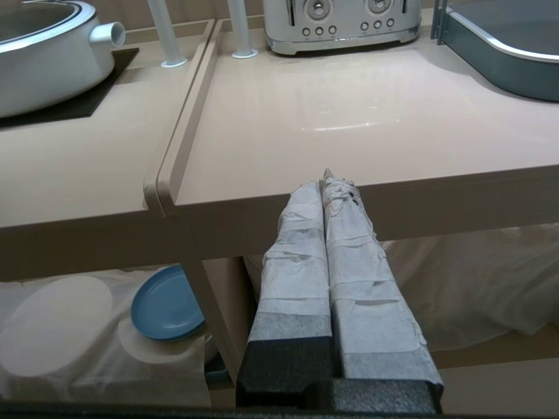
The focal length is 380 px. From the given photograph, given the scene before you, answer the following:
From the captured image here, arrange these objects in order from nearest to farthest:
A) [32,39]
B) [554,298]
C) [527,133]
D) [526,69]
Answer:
[527,133], [526,69], [32,39], [554,298]

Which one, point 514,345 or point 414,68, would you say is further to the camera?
point 514,345

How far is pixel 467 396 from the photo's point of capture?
79.7cm

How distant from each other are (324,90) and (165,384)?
25.05 inches

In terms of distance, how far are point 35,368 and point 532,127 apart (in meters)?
0.970

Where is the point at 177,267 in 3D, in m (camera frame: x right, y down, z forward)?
(-0.233, 0.135, 0.864)

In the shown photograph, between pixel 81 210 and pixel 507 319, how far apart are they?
788mm

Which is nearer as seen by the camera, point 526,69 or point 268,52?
point 526,69

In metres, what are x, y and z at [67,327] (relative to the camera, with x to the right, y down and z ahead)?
(-0.460, 0.257, 0.818)

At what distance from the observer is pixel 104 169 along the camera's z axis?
49.8 cm

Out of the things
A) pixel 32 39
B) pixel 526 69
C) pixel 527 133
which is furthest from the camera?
pixel 32 39

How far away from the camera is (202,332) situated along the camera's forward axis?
751 mm

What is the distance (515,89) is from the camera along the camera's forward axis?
517mm

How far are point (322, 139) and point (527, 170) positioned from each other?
0.239m

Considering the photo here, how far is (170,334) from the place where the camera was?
754mm

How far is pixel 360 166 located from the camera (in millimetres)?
433

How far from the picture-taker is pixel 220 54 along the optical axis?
0.795 m

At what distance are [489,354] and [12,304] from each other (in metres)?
1.059

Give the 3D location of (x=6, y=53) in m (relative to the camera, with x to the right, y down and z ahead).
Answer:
(-0.427, -0.245, 0.592)

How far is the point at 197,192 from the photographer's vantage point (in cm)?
43.4

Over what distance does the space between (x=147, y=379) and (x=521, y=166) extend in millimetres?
737

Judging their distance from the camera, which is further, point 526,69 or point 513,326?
point 513,326

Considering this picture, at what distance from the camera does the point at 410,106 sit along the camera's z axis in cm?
53.2
